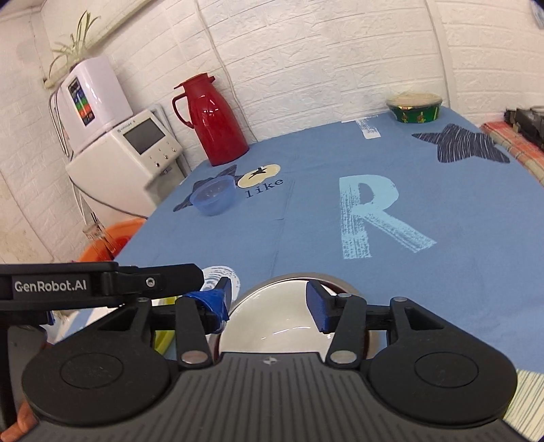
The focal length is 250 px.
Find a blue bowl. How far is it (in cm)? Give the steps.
Location: (212, 198)
Edges: (197, 208), (234, 183)
Span in pixels = √((234 − 197)² + (208 − 183)²) = 45 px
Actual span ≈ 8.6 cm
Distance = focal length × actual span ÷ span in pixels = 250 × 8.6 ÷ 45 = 47.8 cm
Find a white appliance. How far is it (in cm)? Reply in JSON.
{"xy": [129, 169], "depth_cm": 70.7}
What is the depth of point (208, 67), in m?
0.69
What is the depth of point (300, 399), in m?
0.04
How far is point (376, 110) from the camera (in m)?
0.67
